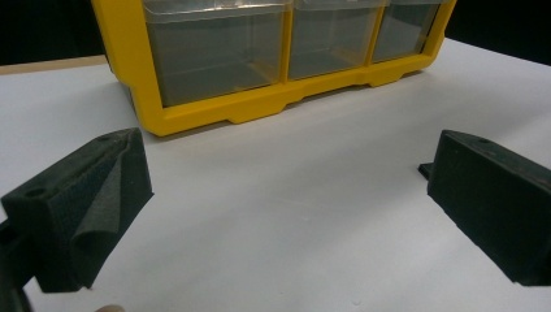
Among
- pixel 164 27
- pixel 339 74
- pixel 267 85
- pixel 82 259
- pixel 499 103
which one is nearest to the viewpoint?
pixel 82 259

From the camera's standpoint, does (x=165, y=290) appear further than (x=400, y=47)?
No

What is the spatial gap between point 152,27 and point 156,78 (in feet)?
0.118

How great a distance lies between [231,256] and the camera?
15.6 cm

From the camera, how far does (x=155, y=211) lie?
0.177 m

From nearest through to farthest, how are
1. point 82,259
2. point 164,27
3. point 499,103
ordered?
1. point 82,259
2. point 164,27
3. point 499,103

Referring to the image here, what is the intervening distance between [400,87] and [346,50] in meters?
0.104

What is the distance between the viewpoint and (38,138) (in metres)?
0.227

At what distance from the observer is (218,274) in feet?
0.482

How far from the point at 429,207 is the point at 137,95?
220mm

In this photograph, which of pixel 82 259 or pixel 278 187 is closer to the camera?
pixel 82 259

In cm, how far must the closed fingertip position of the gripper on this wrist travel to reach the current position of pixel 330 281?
8.5

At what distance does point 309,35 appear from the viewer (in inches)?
10.41

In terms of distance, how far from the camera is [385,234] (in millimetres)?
175

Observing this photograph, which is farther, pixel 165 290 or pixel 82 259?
pixel 165 290

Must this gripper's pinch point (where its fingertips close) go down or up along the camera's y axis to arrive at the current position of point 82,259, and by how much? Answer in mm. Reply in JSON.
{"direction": "down", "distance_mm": 27}

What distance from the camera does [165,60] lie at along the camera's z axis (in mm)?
203

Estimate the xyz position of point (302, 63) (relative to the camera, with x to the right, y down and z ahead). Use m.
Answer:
(0.026, -0.092, 0.278)

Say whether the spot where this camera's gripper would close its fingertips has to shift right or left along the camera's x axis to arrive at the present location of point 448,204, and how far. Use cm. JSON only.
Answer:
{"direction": "right", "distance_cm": 4.8}

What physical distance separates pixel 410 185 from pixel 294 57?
154 mm

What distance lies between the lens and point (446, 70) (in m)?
0.420

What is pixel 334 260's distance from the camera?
0.158 m

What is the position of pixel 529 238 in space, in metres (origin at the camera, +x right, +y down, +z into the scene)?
(0.057, 0.019, 0.063)

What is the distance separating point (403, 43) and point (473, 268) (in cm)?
29.0

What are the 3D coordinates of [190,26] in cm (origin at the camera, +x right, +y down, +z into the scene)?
(-6.1, -9.2, 19.9)

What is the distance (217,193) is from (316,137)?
108mm

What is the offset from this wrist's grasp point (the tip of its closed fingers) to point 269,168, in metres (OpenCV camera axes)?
(-0.009, 0.014, 0.109)
